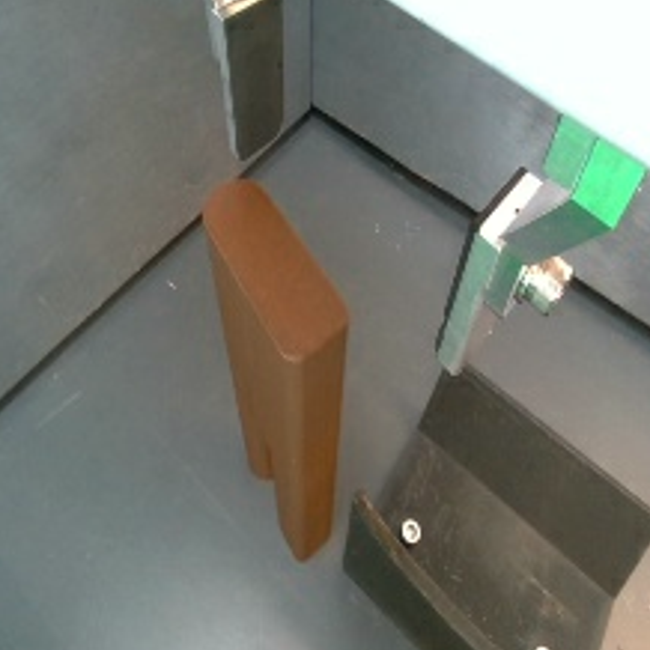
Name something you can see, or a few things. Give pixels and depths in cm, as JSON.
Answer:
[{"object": "fixture", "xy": [511, 547], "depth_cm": 25.3}]

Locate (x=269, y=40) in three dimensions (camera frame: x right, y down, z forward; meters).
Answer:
(-0.017, -0.067, 0.145)

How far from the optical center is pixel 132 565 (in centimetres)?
25.0

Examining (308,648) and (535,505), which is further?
(535,505)

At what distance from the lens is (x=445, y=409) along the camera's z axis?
0.903 feet

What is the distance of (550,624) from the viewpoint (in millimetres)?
237

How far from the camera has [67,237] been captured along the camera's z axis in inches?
11.97

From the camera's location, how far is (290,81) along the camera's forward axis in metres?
0.409

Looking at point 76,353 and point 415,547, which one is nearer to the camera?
point 415,547

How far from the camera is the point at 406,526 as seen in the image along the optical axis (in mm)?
251

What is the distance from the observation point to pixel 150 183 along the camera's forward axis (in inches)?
13.25

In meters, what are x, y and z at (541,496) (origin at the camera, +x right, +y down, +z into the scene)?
(0.117, 0.070, 0.255)

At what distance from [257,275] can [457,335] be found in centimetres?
6.2

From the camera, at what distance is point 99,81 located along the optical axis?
0.315 meters

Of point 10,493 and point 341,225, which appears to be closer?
point 10,493

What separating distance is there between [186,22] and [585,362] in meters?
0.343

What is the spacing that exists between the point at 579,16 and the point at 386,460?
0.236 meters

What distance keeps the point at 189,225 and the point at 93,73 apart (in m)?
0.100
